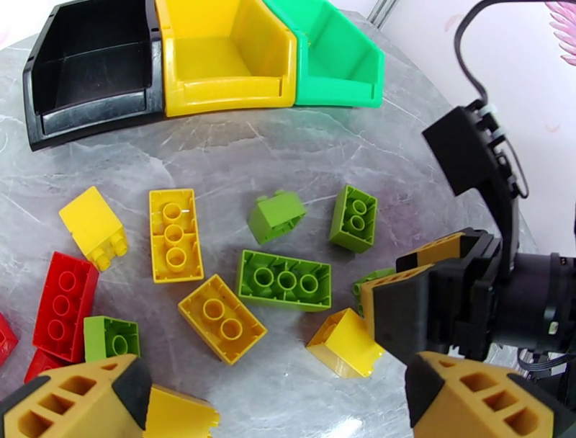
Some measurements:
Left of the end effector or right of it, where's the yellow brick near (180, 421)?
left
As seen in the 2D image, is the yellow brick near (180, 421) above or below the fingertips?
below
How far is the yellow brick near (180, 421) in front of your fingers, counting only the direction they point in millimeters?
10 millimeters
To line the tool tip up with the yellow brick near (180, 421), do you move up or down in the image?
down
